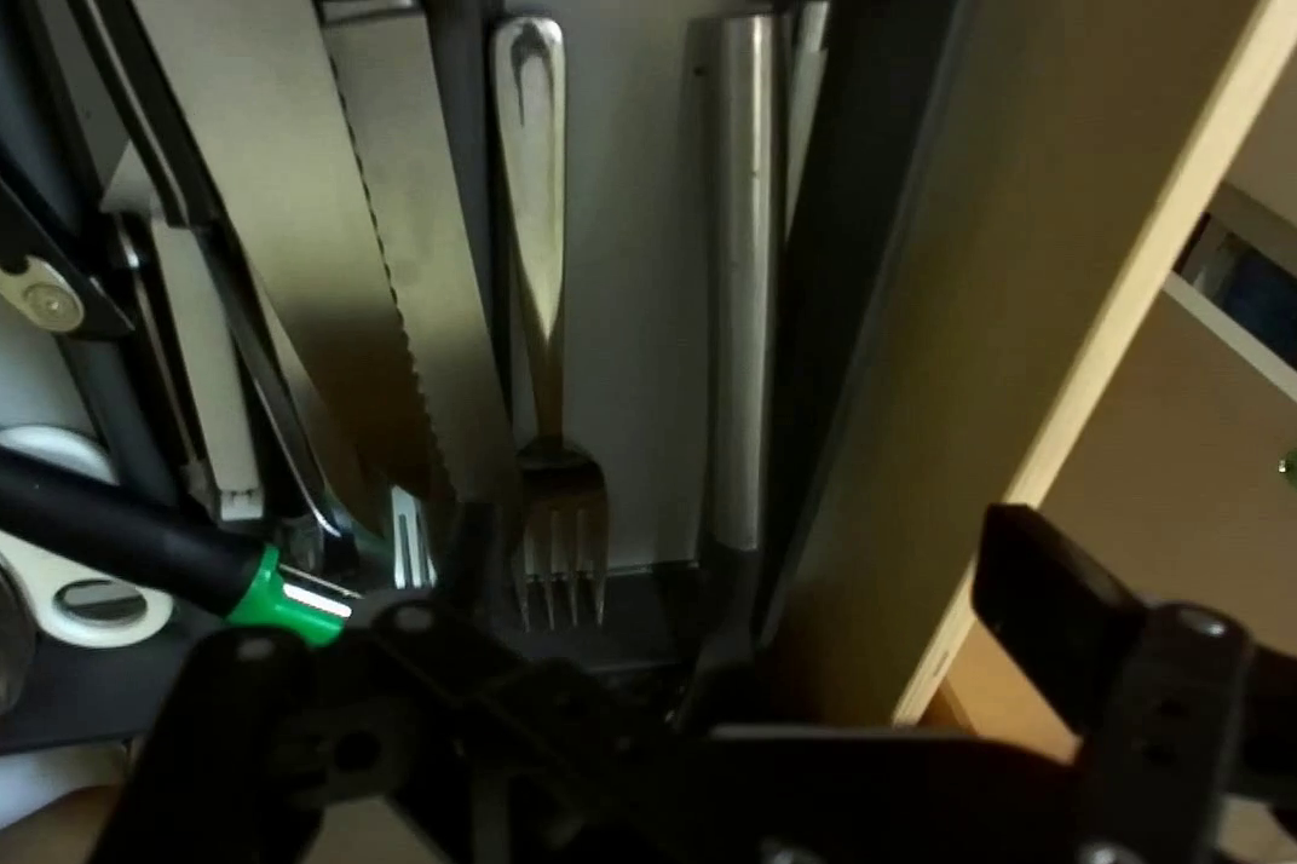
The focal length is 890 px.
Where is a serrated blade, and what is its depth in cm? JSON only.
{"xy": [241, 45], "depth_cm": 19.8}
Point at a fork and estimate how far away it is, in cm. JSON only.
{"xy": [564, 474], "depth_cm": 31.8}
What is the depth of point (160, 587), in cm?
28.6
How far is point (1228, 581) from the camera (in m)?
0.689
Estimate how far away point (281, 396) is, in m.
0.264
